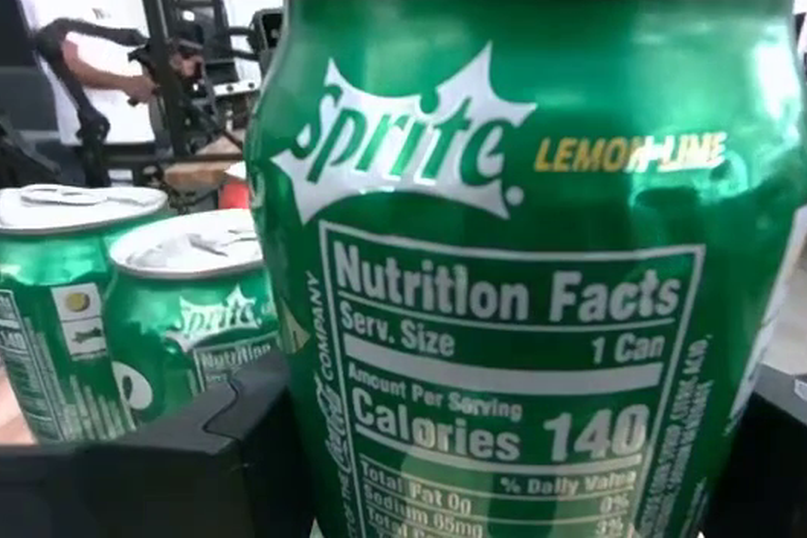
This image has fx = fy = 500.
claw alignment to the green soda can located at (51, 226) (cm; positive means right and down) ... [-14.2, -1.0]
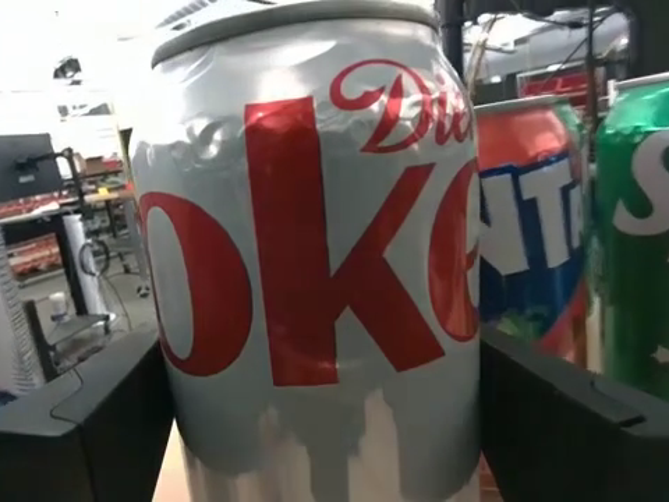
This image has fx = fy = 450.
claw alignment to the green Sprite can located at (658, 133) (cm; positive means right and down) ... [10.8, -4.4]
